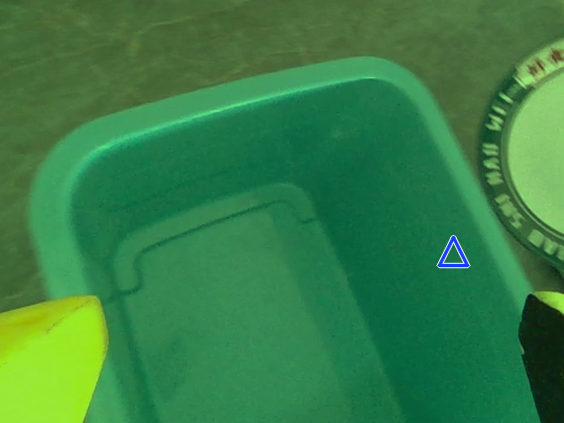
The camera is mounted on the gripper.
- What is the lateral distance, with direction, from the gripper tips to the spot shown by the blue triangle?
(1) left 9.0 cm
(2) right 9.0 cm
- (2)
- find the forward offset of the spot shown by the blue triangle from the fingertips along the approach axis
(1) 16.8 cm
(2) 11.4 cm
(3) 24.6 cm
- (1)
